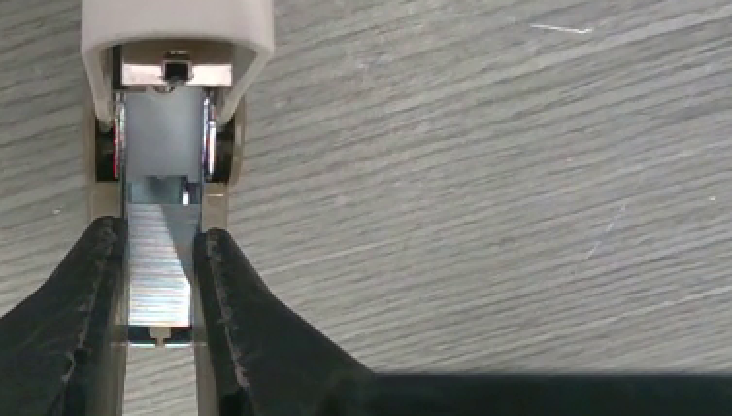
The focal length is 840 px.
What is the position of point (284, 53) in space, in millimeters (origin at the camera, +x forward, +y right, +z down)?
(161, -16, -30)

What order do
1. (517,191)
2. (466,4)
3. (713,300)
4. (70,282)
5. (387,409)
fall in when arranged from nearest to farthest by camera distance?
(387,409), (70,282), (466,4), (517,191), (713,300)

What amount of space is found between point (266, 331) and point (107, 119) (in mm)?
56

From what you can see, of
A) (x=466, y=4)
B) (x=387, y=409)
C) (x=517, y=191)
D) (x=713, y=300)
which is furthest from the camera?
(x=713, y=300)

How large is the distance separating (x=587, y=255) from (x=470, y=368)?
0.04 metres

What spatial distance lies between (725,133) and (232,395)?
14.9cm

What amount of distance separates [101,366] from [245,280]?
0.98 inches

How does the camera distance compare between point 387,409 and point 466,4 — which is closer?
point 387,409

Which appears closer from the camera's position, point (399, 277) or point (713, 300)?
point (399, 277)

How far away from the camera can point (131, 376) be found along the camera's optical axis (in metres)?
0.18

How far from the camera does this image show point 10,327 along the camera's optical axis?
0.09 meters

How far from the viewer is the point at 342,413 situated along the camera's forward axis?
40mm

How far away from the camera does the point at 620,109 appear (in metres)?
0.18

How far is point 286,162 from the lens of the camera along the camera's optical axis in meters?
0.17

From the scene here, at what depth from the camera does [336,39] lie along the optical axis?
0.534 ft

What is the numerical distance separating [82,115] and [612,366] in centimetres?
13.6

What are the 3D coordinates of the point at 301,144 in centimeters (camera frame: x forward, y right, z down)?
(17.0, -1.3, -1.3)

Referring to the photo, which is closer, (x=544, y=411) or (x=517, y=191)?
(x=544, y=411)

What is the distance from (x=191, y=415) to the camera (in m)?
0.19

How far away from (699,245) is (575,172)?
36 mm

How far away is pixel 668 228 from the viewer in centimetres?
20.1

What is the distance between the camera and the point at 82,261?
117 mm

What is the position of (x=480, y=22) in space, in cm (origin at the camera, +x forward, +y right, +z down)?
(16.9, 2.1, -3.6)
